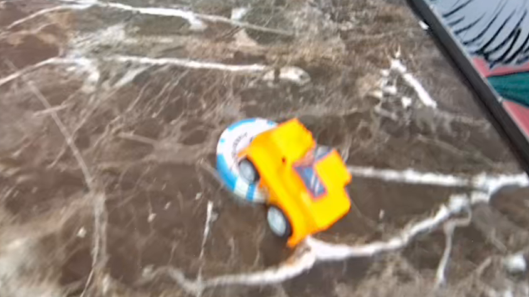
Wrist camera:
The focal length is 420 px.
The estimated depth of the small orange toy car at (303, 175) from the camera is 16.0 centimetres.
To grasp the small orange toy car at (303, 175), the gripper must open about 3.0 centimetres.
